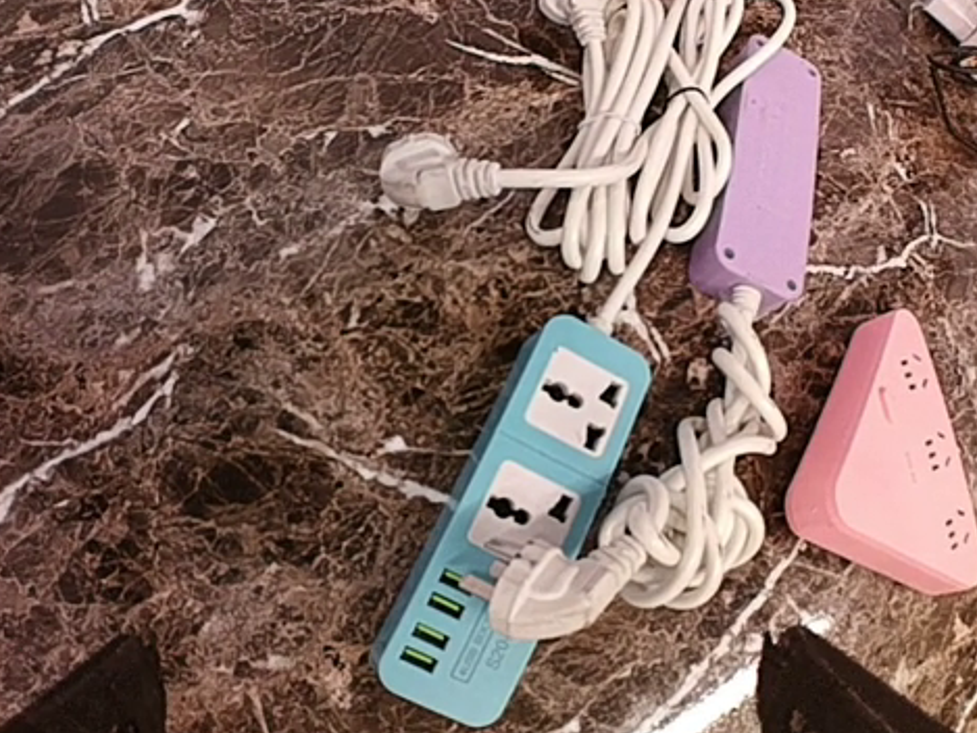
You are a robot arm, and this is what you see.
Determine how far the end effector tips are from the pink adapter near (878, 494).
My estimate: 0.253 m.
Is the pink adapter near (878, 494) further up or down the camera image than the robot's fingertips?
In the camera image, the pink adapter near (878, 494) appears further up.
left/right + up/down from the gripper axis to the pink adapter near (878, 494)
It's 0.180 m to the right and 0.096 m down.
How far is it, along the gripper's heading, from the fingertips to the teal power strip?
0.147 m ahead.
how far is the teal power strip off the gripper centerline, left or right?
Roughly 0.027 m to the right.
